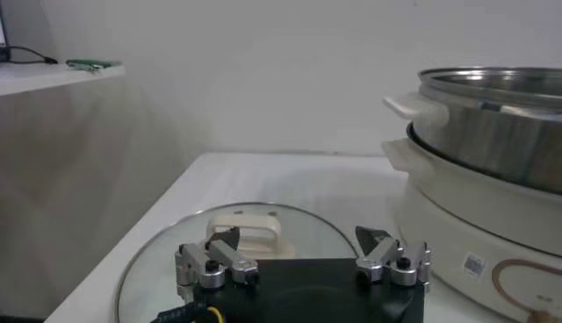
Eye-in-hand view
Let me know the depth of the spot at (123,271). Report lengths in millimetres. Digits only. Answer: 351
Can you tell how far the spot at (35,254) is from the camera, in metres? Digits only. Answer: 0.918
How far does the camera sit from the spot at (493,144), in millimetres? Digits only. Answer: 242
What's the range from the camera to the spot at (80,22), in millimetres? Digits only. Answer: 631
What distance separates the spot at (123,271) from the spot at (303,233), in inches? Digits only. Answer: 9.2
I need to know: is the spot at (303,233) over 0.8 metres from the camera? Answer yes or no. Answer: No.
